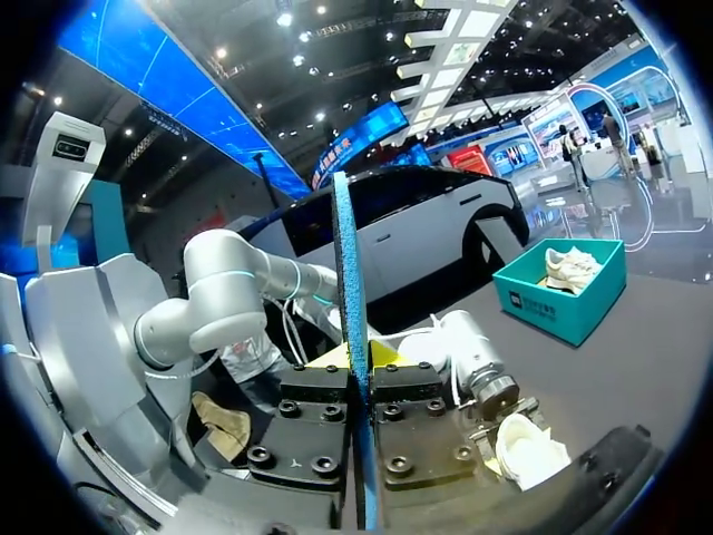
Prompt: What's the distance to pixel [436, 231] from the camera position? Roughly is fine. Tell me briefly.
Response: In camera coordinates, pixel [436, 231] has a depth of 265 centimetres.

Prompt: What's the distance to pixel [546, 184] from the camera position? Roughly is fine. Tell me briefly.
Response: In camera coordinates, pixel [546, 184] has a depth of 457 centimetres.

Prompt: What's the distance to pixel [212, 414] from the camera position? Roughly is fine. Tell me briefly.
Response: In camera coordinates, pixel [212, 414] has a depth of 127 centimetres.

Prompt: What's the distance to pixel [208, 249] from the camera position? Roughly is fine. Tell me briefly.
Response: In camera coordinates, pixel [208, 249] has a depth of 32 centimetres.

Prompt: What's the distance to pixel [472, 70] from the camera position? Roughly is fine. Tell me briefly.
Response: In camera coordinates, pixel [472, 70] has a depth of 487 centimetres.

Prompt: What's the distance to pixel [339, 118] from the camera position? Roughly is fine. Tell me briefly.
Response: In camera coordinates, pixel [339, 118] has a depth of 612 centimetres.

